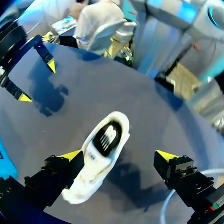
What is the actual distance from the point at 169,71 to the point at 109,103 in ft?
3.61

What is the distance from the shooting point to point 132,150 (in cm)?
28.4

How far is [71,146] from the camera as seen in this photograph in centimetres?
27.6

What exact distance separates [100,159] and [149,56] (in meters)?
0.66

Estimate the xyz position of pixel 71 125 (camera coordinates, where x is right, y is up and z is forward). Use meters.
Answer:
(-0.132, -0.042, 0.299)

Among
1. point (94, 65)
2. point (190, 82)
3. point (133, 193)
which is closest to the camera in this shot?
point (133, 193)

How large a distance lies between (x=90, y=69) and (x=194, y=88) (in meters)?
2.02

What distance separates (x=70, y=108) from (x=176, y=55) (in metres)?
0.73

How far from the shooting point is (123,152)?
0.922ft

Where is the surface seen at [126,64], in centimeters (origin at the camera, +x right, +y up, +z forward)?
(15.3, 52.7, 98.8)

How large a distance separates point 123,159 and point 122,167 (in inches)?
1.02

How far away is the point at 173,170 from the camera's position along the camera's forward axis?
2.28 inches

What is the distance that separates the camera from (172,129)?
12.36 inches

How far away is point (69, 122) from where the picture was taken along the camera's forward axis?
0.989ft

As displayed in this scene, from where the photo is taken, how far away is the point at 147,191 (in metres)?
0.23

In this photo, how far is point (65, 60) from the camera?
0.40 m

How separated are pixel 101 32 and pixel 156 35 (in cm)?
46.6

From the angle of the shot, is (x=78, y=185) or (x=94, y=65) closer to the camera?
(x=78, y=185)

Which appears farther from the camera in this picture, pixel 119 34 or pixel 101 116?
pixel 119 34

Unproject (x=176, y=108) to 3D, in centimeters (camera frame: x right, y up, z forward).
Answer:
(26.6, 1.6, 34.6)

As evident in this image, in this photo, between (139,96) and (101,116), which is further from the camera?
(139,96)

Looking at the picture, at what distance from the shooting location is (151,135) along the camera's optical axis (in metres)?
0.30

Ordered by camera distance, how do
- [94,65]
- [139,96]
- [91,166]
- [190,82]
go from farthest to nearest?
[190,82] > [94,65] > [139,96] > [91,166]
